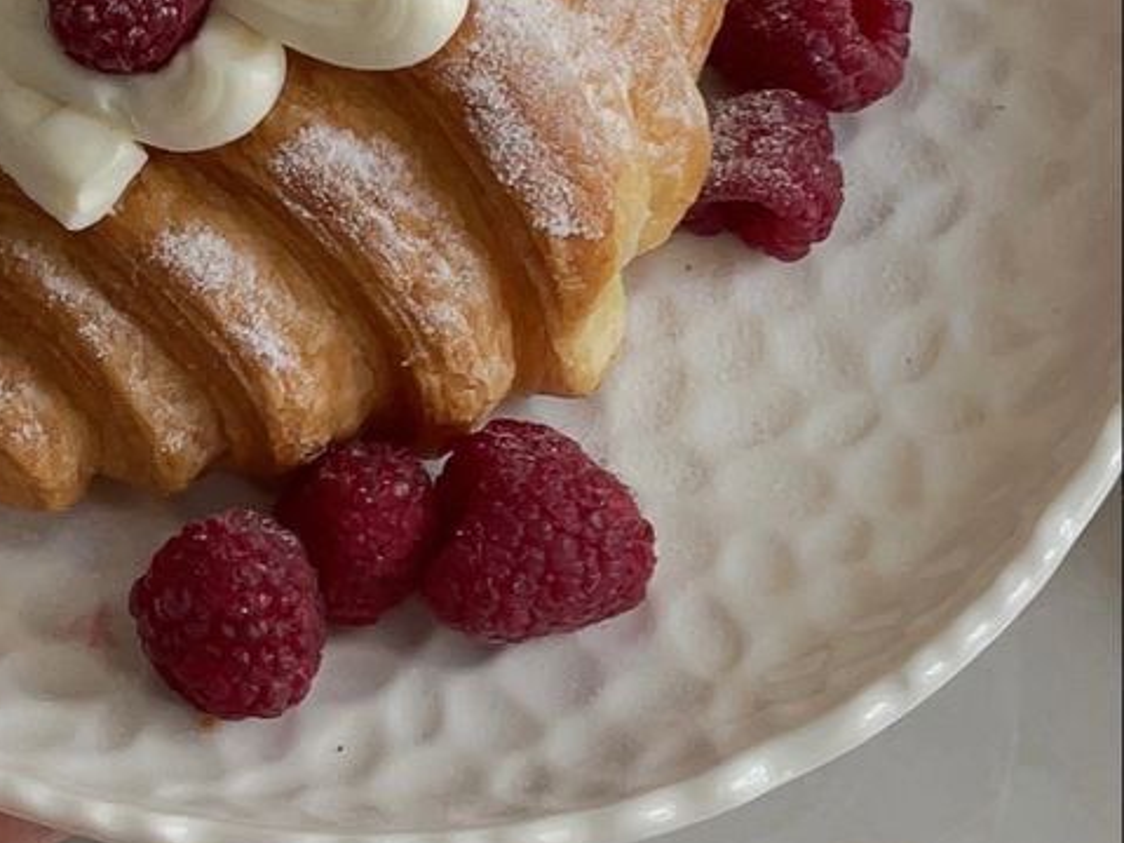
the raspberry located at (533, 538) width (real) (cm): 2.8
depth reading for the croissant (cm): 58.8
